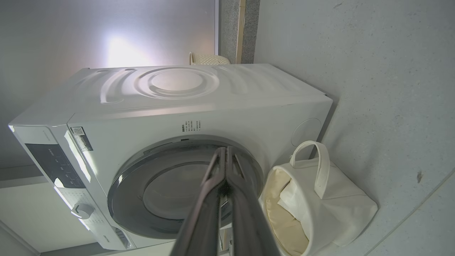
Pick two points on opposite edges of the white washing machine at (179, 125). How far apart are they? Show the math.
Actual size ~ 80.5 cm
Opposite edges: (68, 205), (266, 64)
Size in the image = sqrt((266 - 68)**2 + (205 - 64)**2) = 243 px
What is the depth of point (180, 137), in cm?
41.1
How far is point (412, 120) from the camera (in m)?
0.34
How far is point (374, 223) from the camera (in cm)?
42.1
